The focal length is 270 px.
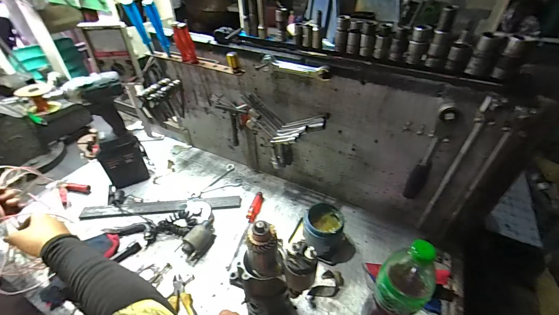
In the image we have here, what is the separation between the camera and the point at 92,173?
0.923 metres

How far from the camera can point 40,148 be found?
988 millimetres

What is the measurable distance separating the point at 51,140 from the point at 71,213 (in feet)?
1.362

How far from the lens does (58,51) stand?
1.643m

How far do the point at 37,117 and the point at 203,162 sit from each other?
0.585 m

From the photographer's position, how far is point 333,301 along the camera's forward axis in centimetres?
58.5

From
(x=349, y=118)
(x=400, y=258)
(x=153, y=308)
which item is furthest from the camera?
(x=349, y=118)

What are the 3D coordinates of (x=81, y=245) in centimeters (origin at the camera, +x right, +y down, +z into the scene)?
(-33.5, 14.8, 46.0)

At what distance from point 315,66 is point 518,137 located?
1.274ft

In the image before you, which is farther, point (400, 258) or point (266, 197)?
point (266, 197)

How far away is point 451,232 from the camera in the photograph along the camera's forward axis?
0.645m

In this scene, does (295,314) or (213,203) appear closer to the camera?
(295,314)

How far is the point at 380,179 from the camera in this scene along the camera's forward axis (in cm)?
69.3

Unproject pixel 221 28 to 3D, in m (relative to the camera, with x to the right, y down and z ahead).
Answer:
(-0.140, -0.308, 0.653)

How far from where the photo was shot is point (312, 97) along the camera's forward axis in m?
0.645

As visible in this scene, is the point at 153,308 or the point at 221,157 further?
the point at 221,157

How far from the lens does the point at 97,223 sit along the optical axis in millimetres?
776

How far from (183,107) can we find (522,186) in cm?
177.0

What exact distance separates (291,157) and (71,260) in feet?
1.764

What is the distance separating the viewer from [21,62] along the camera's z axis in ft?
5.445

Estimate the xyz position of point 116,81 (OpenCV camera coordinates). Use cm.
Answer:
(-42.1, -19.6, 70.2)

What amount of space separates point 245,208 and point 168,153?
407 mm

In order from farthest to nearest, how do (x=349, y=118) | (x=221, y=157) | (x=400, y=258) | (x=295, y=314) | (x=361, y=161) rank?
(x=221, y=157), (x=361, y=161), (x=349, y=118), (x=295, y=314), (x=400, y=258)
